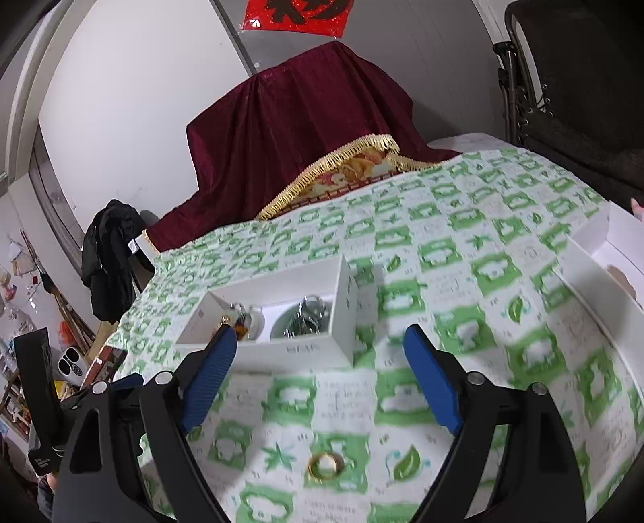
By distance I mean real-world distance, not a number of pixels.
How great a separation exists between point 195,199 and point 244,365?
447 millimetres

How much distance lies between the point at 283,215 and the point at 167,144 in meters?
0.69

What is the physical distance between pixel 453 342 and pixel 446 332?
0.01 meters

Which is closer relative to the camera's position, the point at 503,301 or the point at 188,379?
the point at 188,379

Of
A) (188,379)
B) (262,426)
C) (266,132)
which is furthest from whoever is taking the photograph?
(266,132)

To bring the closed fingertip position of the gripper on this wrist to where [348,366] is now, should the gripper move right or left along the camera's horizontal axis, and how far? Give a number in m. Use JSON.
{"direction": "right", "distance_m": 0.021}

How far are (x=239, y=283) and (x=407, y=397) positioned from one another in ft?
0.71

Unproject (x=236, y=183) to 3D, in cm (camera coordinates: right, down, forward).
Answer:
(-17.9, -17.0, 49.0)

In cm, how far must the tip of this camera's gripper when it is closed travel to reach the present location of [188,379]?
7.6

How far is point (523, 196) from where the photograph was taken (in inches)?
9.36

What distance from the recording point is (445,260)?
0.22 metres

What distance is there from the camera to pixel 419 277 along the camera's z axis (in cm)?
22.2

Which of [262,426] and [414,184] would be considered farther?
[414,184]

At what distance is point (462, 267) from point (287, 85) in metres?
0.42

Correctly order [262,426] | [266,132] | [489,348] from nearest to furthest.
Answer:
[489,348] → [262,426] → [266,132]

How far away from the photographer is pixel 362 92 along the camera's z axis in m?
0.35

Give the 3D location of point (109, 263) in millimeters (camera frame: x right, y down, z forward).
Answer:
(-932, 1, 797)

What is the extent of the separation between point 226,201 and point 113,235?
0.76 metres

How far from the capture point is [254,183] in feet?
1.63

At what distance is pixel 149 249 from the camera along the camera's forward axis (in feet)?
2.07

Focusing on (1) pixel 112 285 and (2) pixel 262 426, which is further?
(1) pixel 112 285

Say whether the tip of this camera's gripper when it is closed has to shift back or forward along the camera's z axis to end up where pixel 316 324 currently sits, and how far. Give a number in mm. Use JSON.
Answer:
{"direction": "forward", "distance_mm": 88}

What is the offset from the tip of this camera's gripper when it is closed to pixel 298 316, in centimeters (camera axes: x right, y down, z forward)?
(-2.2, 1.5, 10.4)

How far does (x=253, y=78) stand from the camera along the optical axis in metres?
0.38

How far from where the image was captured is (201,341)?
0.844 ft

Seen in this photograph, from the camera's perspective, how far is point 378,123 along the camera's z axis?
1.177 feet

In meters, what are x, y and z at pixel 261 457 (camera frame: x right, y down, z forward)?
(-0.044, 0.145, 0.139)
